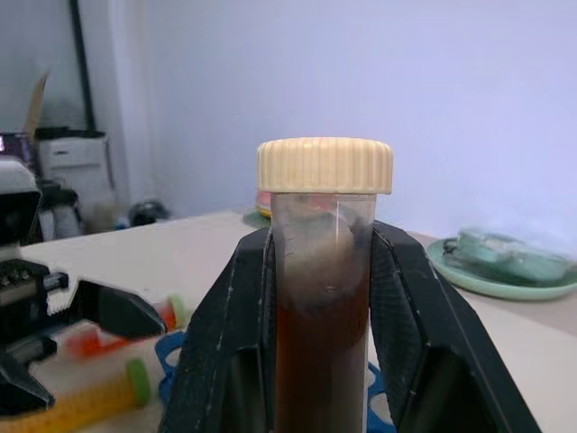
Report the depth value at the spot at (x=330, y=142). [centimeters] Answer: The depth is 7.5 centimeters.
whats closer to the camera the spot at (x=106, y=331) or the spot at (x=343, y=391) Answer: The nearer one is the spot at (x=343, y=391).
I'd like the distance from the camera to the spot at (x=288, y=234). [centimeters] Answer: About 8.4 centimeters from the camera.
